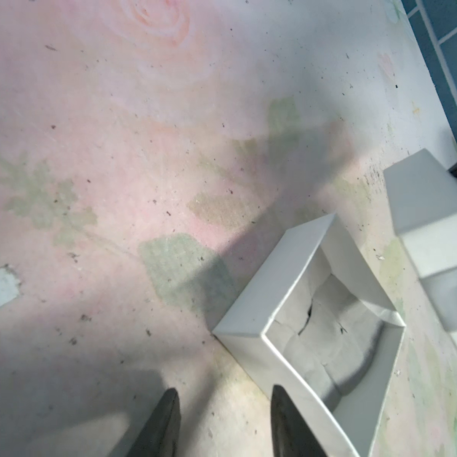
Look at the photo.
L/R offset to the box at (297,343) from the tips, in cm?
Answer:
right 3.7 cm
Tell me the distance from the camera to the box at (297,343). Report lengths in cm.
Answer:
13.2 cm
